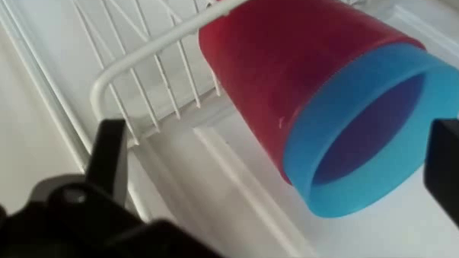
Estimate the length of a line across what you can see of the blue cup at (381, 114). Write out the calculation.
True span ~ 6.8 cm
Edge pixels: (301, 195), (437, 59)
Span in the image = sqrt((437 - 301)**2 + (195 - 59)**2) = 192 px
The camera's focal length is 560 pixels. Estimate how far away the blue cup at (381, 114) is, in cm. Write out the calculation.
Depth = focal length * true span / span in the image = 560 * 6.8 / 192 = 19.8 cm
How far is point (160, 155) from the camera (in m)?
0.30
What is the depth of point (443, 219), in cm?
24.2
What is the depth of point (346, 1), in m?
0.34
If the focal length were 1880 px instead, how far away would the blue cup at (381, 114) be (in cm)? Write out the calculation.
Depth = focal length * true span / span in the image = 1880 * 6.8 / 192 = 66.6 cm
